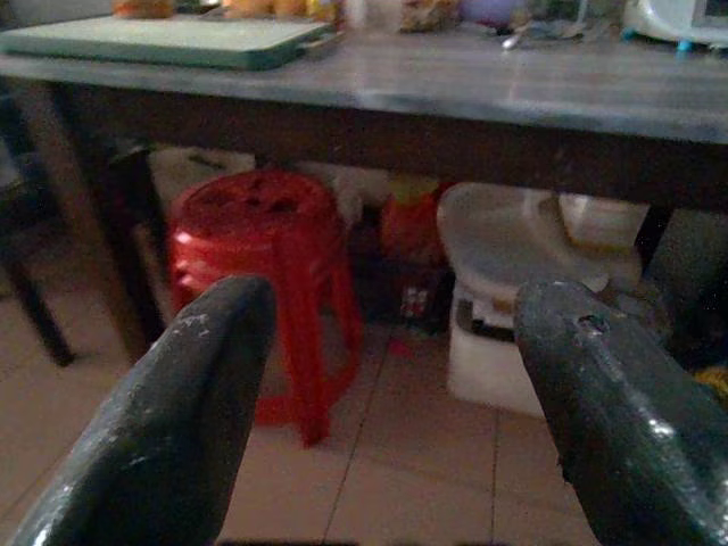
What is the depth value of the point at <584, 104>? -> 0.428m.
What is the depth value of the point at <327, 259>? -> 0.761m.
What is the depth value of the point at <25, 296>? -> 0.888m.
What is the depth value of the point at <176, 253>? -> 0.711m.
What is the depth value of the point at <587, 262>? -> 0.896m.
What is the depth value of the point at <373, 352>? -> 1.060m.
